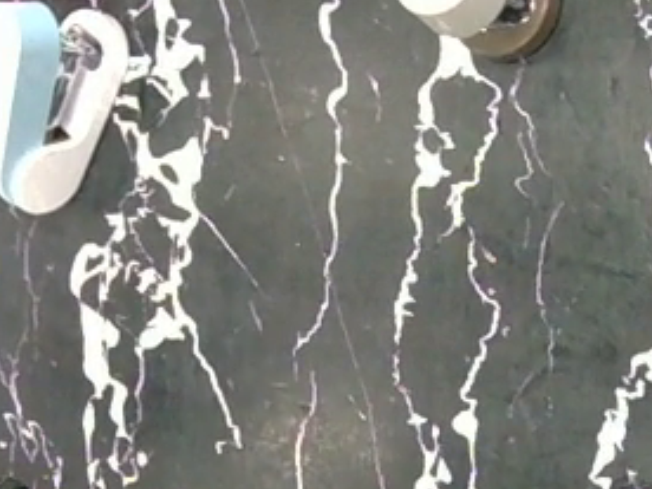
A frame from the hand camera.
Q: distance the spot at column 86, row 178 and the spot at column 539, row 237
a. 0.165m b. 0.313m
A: a.
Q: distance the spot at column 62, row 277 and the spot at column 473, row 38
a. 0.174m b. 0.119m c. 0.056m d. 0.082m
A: a.
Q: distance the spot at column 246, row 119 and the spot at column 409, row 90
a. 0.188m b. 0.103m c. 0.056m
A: c.
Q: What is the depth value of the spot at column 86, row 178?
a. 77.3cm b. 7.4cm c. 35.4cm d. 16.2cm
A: c.
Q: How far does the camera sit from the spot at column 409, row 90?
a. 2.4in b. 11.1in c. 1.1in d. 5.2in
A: b.
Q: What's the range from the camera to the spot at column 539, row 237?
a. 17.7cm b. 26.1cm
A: b.
